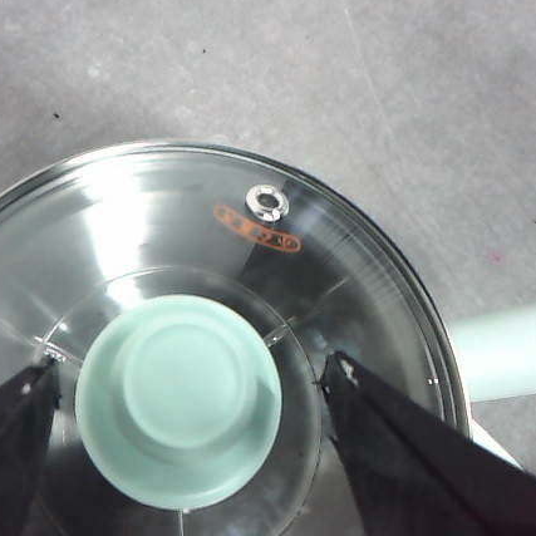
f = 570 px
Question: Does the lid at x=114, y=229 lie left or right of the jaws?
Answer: Left.

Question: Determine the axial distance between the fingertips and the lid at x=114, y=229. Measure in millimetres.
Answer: 60 mm.

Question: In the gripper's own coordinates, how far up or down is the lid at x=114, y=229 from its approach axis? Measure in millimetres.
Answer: Up 11 mm.

